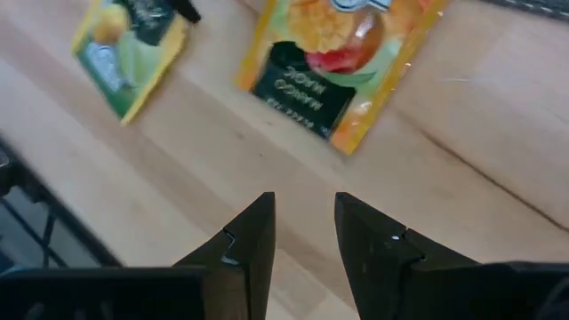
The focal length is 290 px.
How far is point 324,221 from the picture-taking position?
134mm

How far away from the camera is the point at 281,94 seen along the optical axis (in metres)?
0.13

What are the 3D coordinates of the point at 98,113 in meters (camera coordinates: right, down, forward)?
(-0.118, -0.029, 0.182)

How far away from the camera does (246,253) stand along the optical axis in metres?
0.06

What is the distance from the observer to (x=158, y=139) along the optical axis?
0.543ft

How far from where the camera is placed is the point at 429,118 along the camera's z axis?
10.8 cm

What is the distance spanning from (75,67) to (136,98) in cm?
5.8

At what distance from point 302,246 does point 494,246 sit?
0.08 metres

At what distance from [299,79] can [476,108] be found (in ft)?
0.22

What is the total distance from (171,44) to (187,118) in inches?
1.51

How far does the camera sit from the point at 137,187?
0.593 feet

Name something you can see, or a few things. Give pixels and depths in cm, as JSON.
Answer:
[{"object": "orange-red packet", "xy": [342, 61], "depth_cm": 11.6}, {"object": "green-yellow packet", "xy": [129, 53], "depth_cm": 15.9}]

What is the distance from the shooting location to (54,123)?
0.666 feet

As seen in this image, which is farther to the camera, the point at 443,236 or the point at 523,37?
the point at 443,236

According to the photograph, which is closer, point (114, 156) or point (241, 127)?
point (241, 127)

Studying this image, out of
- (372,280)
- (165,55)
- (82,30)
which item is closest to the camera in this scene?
(372,280)

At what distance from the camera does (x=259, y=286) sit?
2.85 inches

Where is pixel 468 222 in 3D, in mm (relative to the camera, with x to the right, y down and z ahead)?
(71, 24, 110)
